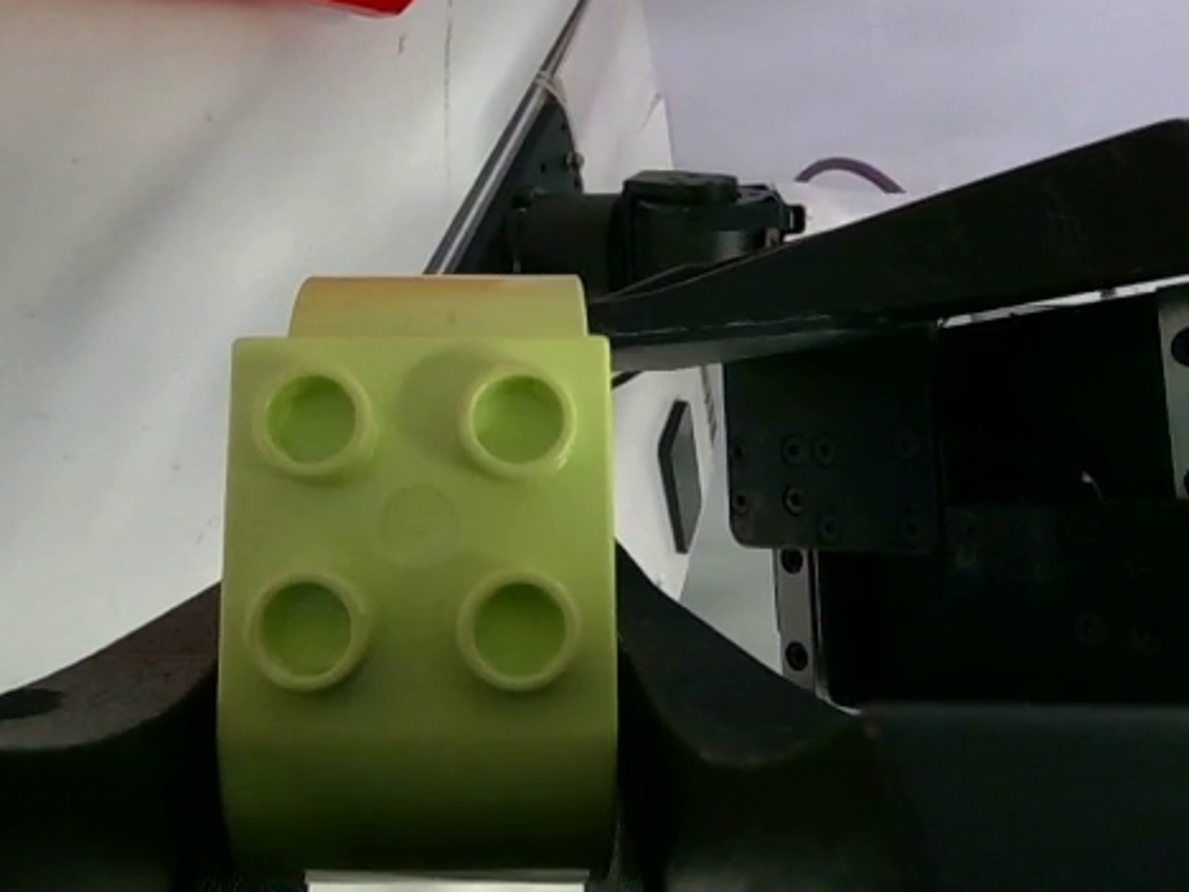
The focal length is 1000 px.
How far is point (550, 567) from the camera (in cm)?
8.7
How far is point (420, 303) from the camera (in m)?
0.103
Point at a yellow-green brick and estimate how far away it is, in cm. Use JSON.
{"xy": [420, 723], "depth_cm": 8.4}
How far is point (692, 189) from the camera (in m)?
0.460
